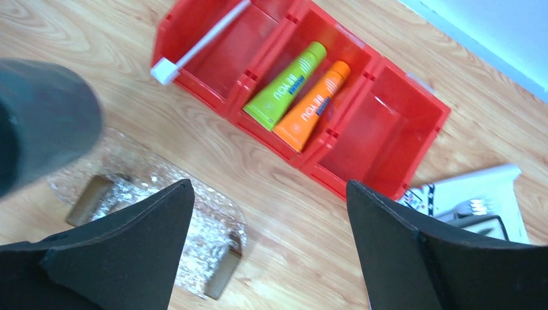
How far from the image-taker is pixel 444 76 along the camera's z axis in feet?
1.49

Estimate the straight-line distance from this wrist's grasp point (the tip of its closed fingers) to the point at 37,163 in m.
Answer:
0.14

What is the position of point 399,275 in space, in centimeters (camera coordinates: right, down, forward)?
(4.1, 3.9, 8.8)

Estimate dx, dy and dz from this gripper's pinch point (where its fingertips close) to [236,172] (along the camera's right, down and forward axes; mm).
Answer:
(-44, 10, 254)

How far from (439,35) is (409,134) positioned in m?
0.19

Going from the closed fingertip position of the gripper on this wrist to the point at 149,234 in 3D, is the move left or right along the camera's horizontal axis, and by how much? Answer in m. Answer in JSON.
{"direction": "left", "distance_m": 0.037}

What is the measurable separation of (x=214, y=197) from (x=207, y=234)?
0.05 m

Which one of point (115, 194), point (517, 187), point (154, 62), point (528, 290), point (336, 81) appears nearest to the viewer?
point (528, 290)

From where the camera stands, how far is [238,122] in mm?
369

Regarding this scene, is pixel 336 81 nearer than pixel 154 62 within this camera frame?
No

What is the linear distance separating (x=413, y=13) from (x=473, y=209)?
0.33 metres

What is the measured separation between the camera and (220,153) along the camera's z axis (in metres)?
0.40

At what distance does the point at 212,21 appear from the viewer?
1.331 feet

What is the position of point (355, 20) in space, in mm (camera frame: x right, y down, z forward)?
(133, -211, 438)

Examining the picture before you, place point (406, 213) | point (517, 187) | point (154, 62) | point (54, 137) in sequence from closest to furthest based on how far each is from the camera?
point (406, 213) < point (54, 137) < point (154, 62) < point (517, 187)

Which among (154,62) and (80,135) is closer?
(80,135)

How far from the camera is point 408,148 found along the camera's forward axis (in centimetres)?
38.8

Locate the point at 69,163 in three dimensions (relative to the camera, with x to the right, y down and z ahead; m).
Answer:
(-0.147, 0.007, 0.201)

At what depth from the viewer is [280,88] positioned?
1.219 feet

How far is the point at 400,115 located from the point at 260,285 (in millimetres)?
337

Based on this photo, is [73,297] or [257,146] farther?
[257,146]

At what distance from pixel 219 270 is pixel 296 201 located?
15.1 centimetres

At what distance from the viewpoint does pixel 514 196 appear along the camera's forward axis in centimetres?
45.4

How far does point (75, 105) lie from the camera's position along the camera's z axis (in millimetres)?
197

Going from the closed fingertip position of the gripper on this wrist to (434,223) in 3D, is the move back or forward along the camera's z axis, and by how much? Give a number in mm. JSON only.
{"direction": "back", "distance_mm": 63}

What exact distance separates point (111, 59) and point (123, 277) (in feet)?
1.29

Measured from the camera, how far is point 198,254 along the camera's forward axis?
388 mm
